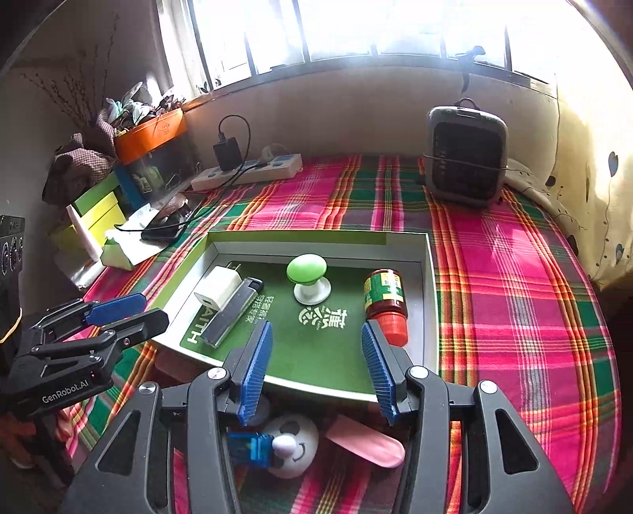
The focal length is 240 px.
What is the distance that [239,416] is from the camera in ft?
0.210

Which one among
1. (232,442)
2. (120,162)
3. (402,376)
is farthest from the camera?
(120,162)

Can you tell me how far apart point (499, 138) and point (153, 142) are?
2.262ft

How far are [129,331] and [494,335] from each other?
26.6 cm

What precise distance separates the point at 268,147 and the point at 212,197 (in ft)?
0.509

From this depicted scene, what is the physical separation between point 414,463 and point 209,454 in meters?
0.051

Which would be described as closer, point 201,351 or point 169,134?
point 201,351

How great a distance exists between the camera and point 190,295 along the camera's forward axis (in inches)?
9.63

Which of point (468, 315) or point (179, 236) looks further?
point (179, 236)

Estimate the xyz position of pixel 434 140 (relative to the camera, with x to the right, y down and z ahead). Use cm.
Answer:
(15.5, -16.1, 25.9)

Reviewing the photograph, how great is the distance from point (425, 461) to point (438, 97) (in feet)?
1.704

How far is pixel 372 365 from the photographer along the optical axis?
0.097 metres

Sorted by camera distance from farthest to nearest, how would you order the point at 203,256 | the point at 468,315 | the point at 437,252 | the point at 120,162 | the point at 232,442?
the point at 120,162 → the point at 203,256 → the point at 437,252 → the point at 468,315 → the point at 232,442

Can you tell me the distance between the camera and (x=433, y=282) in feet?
0.532

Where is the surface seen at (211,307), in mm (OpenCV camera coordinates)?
(-103, 42, 225)

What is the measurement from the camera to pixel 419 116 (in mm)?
382

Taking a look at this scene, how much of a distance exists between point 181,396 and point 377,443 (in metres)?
0.103

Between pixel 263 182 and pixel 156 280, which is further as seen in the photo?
pixel 263 182

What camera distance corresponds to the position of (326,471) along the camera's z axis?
4.40 inches

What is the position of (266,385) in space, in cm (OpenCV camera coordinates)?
(-2.9, 7.4, 13.4)

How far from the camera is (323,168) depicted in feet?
1.463

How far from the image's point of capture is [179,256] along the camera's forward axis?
307 mm

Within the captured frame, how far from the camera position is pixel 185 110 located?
0.519 metres
